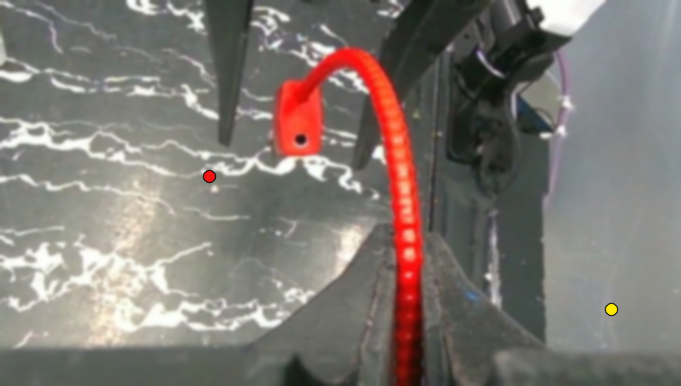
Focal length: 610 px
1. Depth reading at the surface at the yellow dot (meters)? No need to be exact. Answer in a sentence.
Along the camera's viewing axis, the surface at the yellow dot is 0.58 metres out.
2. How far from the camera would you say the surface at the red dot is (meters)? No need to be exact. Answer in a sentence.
In camera coordinates, the surface at the red dot has a depth of 0.54 metres.
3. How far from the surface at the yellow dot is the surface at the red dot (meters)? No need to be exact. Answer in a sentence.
The distance from the surface at the red dot to the surface at the yellow dot is 0.41 metres.
